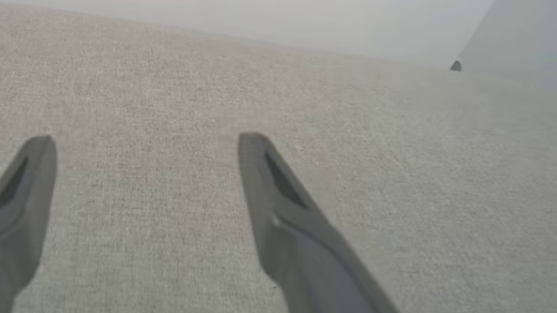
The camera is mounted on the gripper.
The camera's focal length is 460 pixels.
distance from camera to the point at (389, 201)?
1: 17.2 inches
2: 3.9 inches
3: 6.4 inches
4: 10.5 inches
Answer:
4
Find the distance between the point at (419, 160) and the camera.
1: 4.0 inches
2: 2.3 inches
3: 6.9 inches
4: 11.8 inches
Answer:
4
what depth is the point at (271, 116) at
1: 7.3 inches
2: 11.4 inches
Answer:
2
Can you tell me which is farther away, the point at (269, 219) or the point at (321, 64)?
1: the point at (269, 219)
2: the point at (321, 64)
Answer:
2
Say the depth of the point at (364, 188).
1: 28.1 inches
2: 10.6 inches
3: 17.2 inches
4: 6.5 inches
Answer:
2
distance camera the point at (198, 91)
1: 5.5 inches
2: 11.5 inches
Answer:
2
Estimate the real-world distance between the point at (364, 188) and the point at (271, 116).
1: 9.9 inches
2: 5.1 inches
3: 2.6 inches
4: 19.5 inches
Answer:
3
